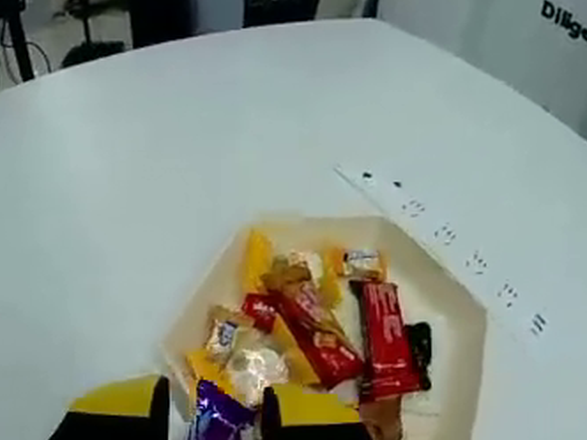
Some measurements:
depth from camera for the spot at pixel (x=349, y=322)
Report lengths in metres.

0.252 metres

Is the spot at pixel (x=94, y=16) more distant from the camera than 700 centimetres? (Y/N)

N

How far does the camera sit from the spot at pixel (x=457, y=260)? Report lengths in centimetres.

31.7 centimetres

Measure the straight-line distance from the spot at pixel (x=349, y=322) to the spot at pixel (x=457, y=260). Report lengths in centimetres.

13.2 centimetres

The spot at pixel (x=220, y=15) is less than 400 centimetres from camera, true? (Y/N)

Y

